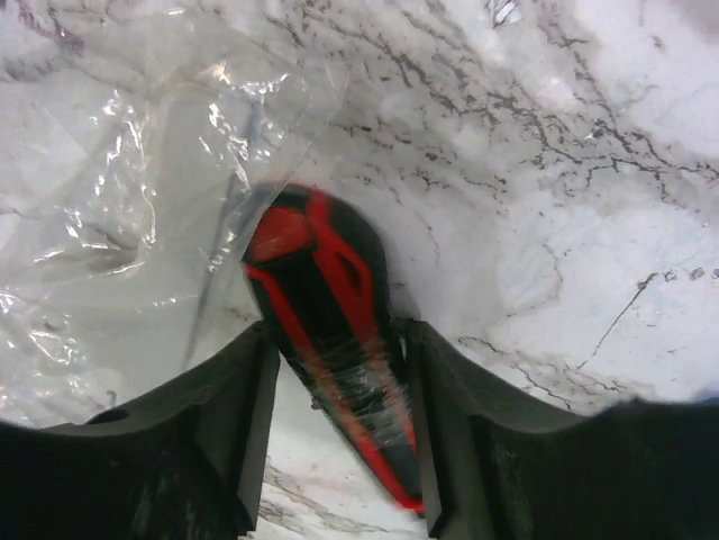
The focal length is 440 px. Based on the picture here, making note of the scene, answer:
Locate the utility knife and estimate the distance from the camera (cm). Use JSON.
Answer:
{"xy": [327, 305], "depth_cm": 12.2}

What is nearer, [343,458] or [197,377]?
[197,377]

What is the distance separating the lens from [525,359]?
6.32 inches

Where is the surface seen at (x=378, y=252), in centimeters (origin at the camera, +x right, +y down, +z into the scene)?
(0.4, -0.6, 12.8)

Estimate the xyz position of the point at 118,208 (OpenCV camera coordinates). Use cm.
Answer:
(-7.1, -1.9, 12.7)

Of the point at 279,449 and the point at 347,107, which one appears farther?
the point at 279,449

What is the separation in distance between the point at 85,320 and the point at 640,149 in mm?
177

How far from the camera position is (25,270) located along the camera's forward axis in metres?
0.137

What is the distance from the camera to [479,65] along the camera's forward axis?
10.9cm

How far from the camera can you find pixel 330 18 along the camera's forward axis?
10.3cm

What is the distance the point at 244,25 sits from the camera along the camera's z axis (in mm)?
104

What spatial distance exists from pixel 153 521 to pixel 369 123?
9.8 centimetres

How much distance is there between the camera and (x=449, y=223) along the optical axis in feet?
0.433

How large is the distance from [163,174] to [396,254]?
71 mm

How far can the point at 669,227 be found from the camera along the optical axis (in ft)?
0.437

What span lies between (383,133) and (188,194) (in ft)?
0.189

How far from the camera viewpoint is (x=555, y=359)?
16.1 cm

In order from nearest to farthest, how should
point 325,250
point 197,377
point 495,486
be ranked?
1. point 495,486
2. point 197,377
3. point 325,250
